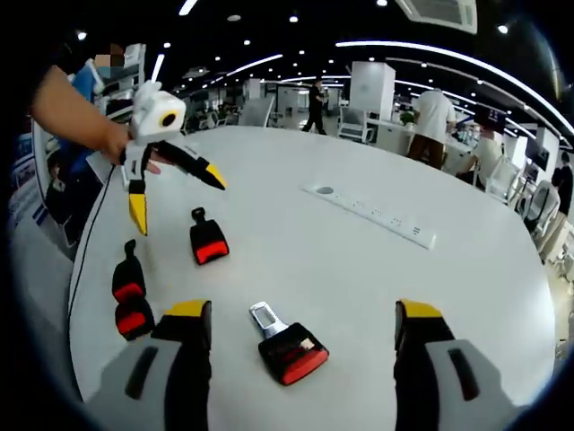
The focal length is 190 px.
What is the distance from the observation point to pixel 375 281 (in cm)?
21.3

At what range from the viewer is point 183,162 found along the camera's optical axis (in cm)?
23.4

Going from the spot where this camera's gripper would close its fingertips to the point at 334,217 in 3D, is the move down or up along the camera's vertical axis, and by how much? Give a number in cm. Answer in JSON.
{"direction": "up", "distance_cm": 6.6}

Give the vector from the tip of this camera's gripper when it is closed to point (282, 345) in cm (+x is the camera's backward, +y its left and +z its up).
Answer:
(-1.0, 1.4, -4.4)

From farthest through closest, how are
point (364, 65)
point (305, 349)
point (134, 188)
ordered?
point (364, 65) → point (134, 188) → point (305, 349)

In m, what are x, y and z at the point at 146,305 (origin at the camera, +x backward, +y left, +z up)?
(-0.153, 0.172, -0.100)

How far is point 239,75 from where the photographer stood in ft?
17.437

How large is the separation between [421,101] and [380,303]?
2.753 m

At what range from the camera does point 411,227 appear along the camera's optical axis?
0.991 ft

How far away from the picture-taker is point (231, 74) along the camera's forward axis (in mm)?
5194

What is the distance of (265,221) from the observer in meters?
0.317

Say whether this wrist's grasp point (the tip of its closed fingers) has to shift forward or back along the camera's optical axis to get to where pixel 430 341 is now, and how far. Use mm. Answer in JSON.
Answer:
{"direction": "back", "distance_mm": 72}

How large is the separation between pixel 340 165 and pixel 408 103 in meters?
6.436

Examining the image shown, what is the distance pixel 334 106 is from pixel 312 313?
665.6cm

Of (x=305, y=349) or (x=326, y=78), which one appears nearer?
(x=305, y=349)

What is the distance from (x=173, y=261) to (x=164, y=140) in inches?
7.20

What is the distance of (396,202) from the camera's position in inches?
14.84

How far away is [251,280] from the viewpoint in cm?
21.7

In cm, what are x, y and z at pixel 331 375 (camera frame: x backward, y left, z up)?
(-12.4, -3.3, -13.9)

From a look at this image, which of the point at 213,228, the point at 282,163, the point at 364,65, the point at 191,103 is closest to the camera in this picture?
the point at 213,228

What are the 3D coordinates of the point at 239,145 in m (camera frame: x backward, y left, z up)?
(-0.829, 0.262, 0.359)

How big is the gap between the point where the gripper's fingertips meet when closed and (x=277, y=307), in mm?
74

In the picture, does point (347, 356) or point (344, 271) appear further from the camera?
point (344, 271)

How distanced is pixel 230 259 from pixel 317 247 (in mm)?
122

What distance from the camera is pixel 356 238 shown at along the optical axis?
0.281 m

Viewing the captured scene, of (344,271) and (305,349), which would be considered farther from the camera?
(344,271)

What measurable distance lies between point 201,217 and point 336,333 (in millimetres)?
287
